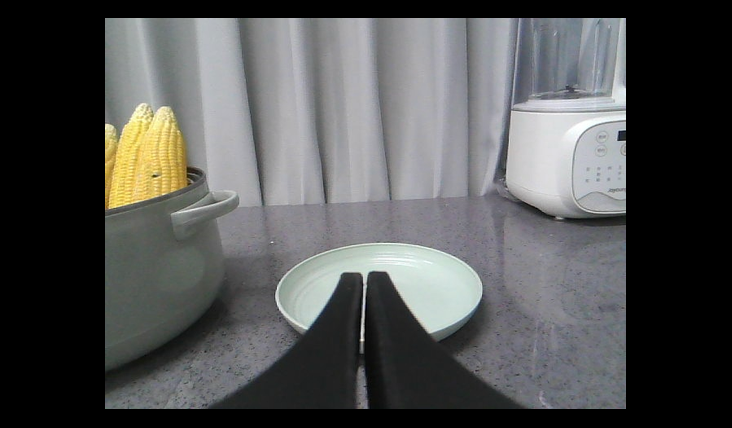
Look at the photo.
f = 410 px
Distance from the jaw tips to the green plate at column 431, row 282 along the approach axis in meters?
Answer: Around 0.264 m forward.
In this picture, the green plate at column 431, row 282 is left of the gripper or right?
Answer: Right, judging by the image.
